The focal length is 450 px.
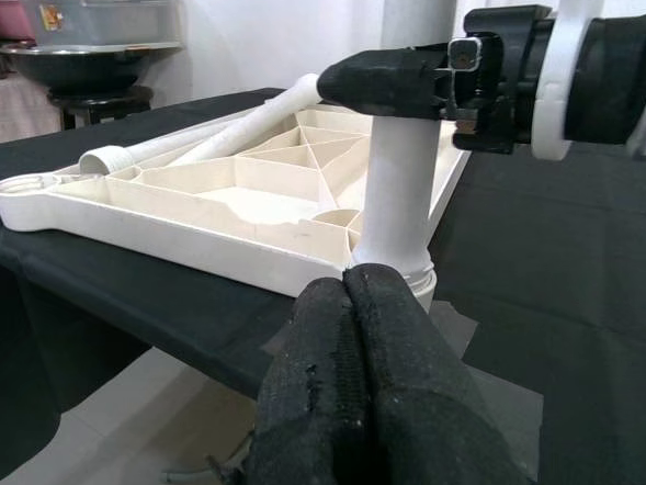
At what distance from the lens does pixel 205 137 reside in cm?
47.3

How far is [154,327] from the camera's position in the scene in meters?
0.270

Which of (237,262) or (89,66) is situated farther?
(89,66)

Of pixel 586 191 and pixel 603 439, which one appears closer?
pixel 603 439

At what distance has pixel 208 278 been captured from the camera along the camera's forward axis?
30.4cm

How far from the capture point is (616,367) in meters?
0.237

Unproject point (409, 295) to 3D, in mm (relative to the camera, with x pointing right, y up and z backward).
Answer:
(16, -10, -84)

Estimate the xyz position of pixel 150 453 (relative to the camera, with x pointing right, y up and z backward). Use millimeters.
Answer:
(-344, -422, -870)

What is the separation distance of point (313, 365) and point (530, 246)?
349 mm

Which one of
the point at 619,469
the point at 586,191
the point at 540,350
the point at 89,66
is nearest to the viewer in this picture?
the point at 619,469

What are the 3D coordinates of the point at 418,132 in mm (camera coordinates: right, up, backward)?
(44, 51, -206)

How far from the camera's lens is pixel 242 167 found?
1.416 feet

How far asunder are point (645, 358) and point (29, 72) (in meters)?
1.122

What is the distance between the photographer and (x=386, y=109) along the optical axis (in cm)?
20.1

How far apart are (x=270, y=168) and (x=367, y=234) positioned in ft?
0.638

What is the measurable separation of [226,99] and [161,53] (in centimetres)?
36.9

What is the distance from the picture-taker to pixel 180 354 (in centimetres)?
26.1

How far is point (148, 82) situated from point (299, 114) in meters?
0.758

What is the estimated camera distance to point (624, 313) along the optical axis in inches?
11.08

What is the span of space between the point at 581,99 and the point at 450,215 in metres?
0.248

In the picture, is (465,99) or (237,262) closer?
(465,99)

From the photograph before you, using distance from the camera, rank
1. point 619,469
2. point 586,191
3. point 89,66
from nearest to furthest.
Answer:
point 619,469 < point 586,191 < point 89,66

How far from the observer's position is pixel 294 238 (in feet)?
0.927
